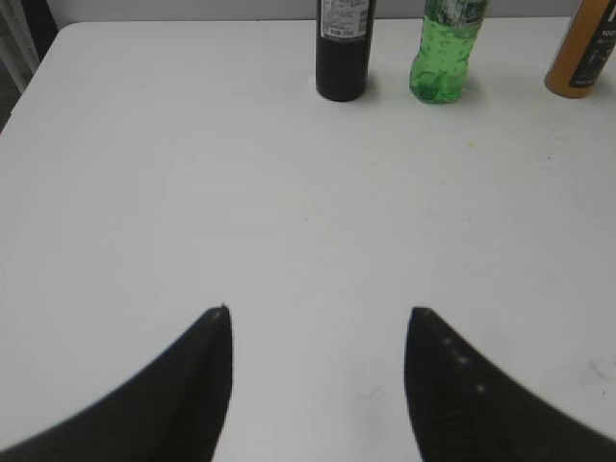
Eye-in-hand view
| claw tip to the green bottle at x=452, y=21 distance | 42.9 cm |
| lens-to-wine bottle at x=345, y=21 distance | 46.4 cm |
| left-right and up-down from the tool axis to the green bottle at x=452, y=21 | Right 13.5 cm and up 8.1 cm |
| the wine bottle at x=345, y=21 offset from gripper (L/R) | Right 3.1 cm |
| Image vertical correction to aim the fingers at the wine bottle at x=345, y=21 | Up |
